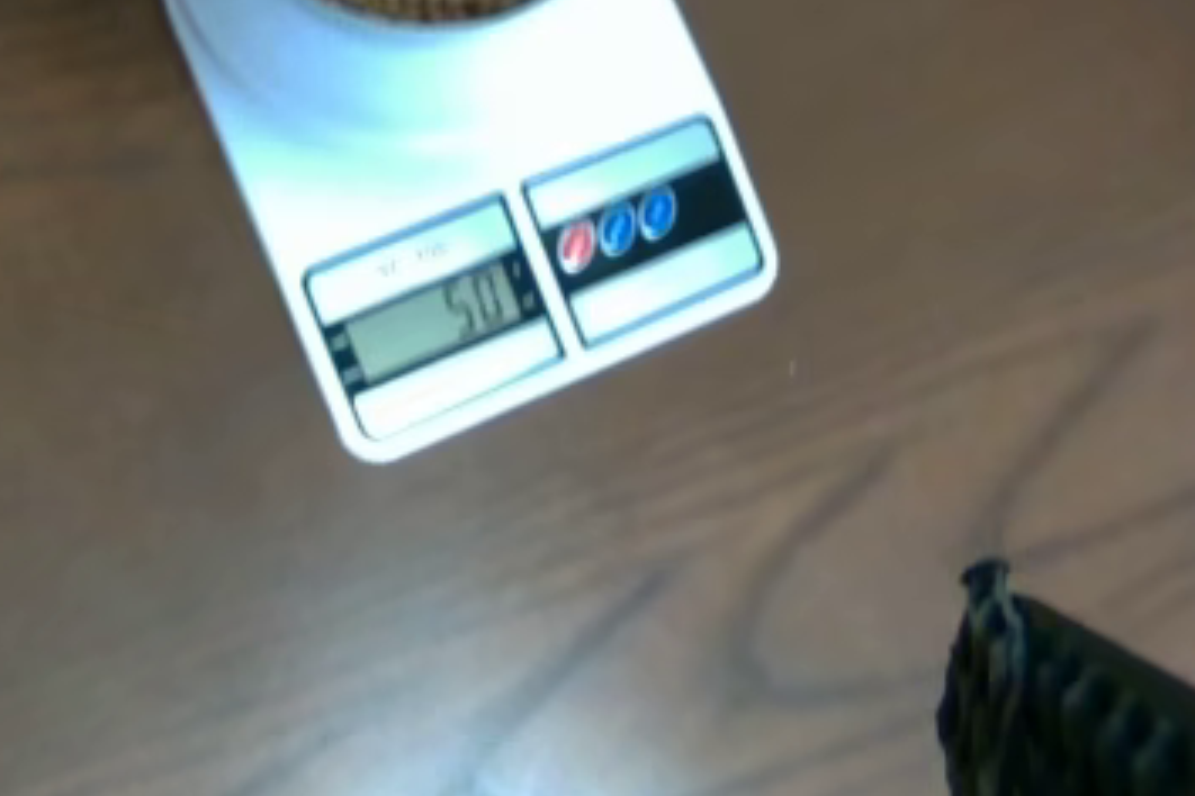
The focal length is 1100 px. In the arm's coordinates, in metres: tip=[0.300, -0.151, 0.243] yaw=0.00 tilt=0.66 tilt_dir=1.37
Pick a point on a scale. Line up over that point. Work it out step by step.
Scale: at (491, 177)
Where the gripper would land: (320, 524)
Offset right in the picture ≈ 0.048 m
Offset up in the picture ≈ 0.105 m
Picture right, in the arm's axes = (cos(yaw), sin(yaw)) = (cos(0.00), sin(0.00)) = (1.000, 0.000)
Picture up, in the arm's axes = (-sin(yaw), cos(yaw)) = (0.000, 1.000)
Move = offset right · picture right + offset up · picture up = 0.048 · (1.000, 0.000) + 0.105 · (0.000, 1.000) = (0.048, 0.105) m
Goal = tip + move = (0.300, -0.151) + (0.048, 0.105) = (0.348, -0.046) m
Distance to move = √(0.048² + 0.105²) = 0.115 m
Already lined up (within 0.02 m)? 0.115 ≥ 0.02, so no
